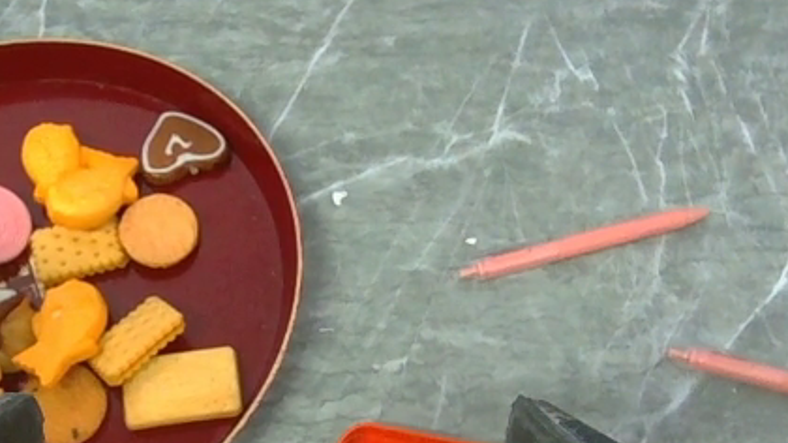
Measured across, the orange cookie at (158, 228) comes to 4.1 cm.
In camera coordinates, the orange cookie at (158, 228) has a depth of 42.9 cm.
